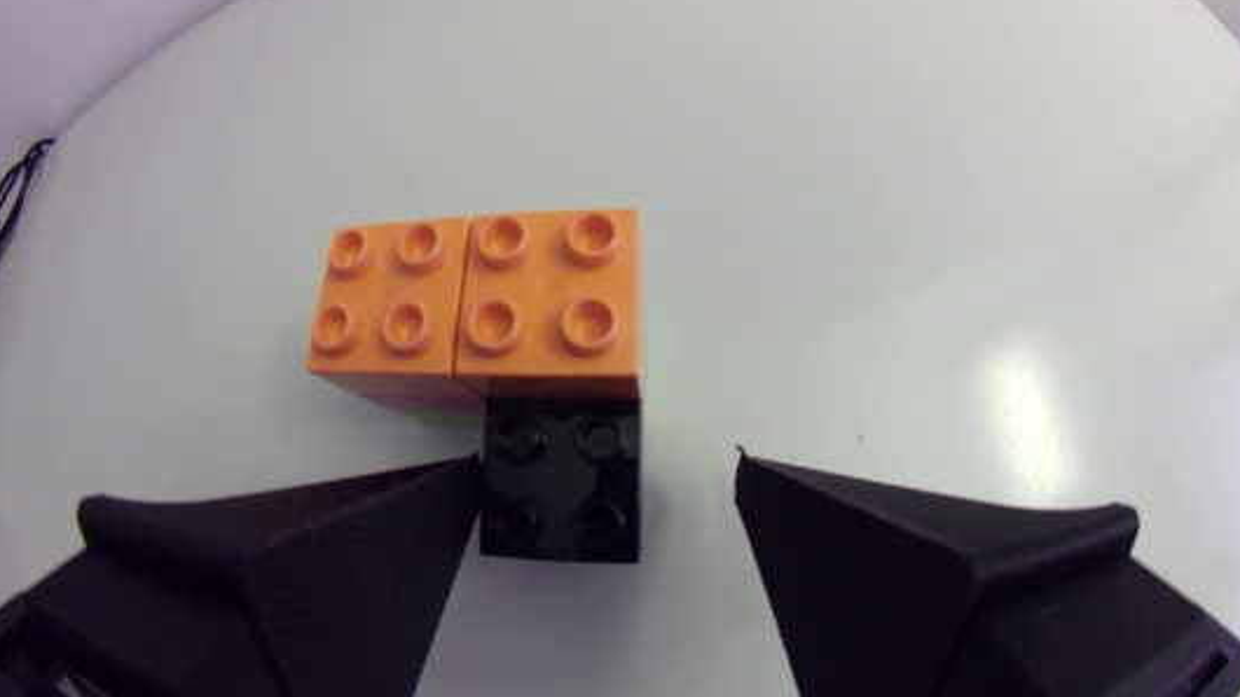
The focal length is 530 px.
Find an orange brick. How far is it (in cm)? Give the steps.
Position in the image: (548, 323)
Endpoints: (464, 305), (637, 305)
Size in the image = 637 - 464 = 173 px
Physical size ≈ 3.1 cm
Distance from the camera = focal length · physical size / size in the image = 530 · 3.1 / 173 = 9.5 cm
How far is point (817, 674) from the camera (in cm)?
7.6
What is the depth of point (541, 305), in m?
0.093
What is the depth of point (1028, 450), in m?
0.121
